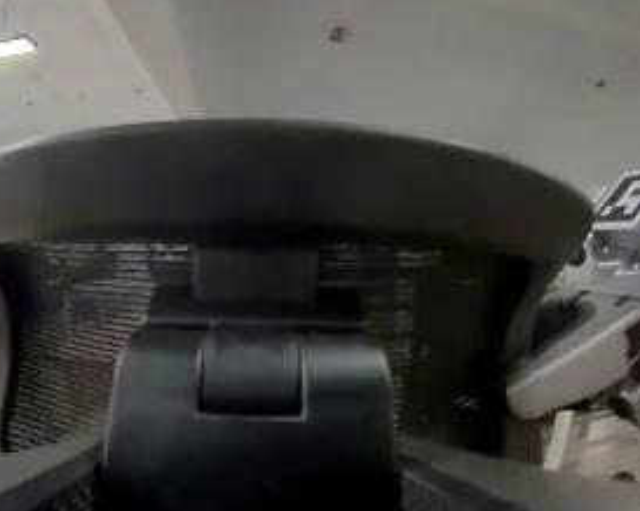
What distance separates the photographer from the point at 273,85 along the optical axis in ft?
14.72

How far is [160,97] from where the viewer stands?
4672 mm

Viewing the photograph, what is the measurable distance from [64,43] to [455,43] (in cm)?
435.9

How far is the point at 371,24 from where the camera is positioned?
3.33 meters

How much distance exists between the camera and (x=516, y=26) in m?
3.27

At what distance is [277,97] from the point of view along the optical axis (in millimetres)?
4827

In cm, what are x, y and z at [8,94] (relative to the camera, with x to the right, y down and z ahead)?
(-431.5, -244.4, 355.3)

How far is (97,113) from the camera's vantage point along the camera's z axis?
15.699 ft

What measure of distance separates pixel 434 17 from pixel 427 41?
41.2cm

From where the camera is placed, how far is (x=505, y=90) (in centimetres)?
468.6

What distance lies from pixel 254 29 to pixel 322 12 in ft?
2.29

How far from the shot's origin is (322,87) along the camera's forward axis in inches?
183.37

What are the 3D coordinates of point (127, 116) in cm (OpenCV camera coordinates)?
(-306.3, -238.0, 502.5)

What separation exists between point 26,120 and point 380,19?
5.65 metres

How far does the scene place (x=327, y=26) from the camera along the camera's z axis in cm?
332.3

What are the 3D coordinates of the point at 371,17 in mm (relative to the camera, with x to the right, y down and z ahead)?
(604, -2331, 3218)
